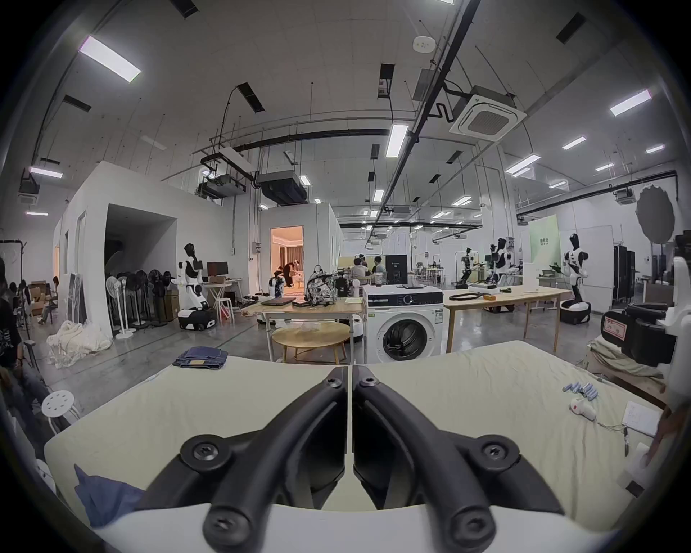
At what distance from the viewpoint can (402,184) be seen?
8714 mm

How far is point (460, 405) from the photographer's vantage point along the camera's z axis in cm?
54.5

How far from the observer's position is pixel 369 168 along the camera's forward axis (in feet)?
26.008

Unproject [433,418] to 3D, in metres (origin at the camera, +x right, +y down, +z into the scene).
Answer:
(0.277, 0.449, 0.512)

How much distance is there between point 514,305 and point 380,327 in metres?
4.098

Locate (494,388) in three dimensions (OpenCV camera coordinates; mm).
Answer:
(576, 431, 581)

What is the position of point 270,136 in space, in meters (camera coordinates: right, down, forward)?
(-2.251, -4.196, 4.919)

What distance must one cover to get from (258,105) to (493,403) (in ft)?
21.143

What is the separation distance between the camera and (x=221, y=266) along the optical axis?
4896mm

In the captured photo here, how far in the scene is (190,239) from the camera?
4105 millimetres

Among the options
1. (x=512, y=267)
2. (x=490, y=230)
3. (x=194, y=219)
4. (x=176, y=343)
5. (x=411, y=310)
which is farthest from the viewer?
(x=490, y=230)

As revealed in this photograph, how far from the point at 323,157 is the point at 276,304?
23.242 feet

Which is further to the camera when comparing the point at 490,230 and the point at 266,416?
the point at 490,230

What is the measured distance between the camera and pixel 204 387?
2.055ft

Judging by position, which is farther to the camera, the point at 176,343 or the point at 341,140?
the point at 341,140

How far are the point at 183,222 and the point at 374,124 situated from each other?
554.6cm

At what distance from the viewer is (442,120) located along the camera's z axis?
14.315 ft

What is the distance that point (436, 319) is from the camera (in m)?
1.422

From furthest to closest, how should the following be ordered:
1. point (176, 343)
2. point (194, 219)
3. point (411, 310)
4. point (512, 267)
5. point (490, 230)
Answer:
point (490, 230) > point (194, 219) > point (512, 267) > point (176, 343) > point (411, 310)

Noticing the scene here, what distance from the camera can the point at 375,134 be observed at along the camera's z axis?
3.416 m

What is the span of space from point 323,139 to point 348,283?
5501mm

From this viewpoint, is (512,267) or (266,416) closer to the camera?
(266,416)

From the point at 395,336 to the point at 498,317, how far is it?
3.201 meters
